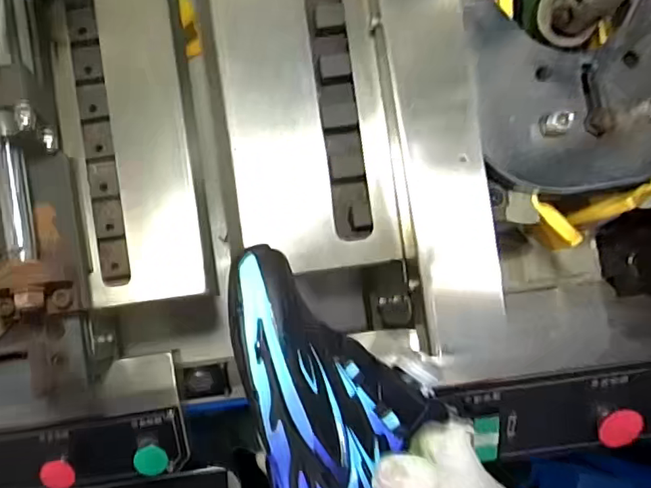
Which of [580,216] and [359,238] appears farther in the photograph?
[580,216]

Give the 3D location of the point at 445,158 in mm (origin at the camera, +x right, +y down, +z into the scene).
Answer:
(82, -59, 420)

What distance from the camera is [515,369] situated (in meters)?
0.541

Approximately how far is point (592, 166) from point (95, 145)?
426 mm

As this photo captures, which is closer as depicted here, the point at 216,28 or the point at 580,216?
the point at 216,28

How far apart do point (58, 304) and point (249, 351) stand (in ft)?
0.782

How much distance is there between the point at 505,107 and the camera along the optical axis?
0.444 meters

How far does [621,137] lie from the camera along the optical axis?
45.5 centimetres

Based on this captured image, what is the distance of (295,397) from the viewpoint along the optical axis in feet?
0.894

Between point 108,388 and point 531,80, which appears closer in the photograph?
point 531,80

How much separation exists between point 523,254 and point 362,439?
0.300 m

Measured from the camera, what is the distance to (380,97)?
0.437 metres

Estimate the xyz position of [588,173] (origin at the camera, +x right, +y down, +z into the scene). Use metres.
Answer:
(0.186, -0.046, 0.445)

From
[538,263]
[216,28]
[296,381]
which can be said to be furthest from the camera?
[538,263]

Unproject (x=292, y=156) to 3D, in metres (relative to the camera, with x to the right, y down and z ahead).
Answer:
(-0.030, -0.065, 0.422)

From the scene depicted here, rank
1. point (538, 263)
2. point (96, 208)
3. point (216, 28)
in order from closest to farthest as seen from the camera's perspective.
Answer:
point (216, 28) < point (96, 208) < point (538, 263)

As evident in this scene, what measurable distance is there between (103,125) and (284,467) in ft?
1.282

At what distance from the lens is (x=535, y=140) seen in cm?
44.4

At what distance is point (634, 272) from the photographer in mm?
557

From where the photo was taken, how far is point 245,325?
26.9 centimetres

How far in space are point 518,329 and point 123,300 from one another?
0.386m

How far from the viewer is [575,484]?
1.442 m

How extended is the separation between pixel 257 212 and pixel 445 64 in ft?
0.564
